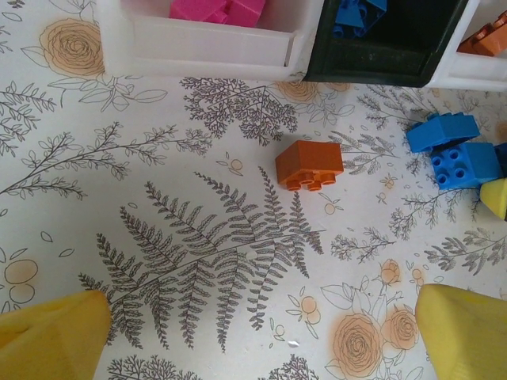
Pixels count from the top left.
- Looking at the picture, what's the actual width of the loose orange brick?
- 0.044 m.
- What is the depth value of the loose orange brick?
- 0.184 m.
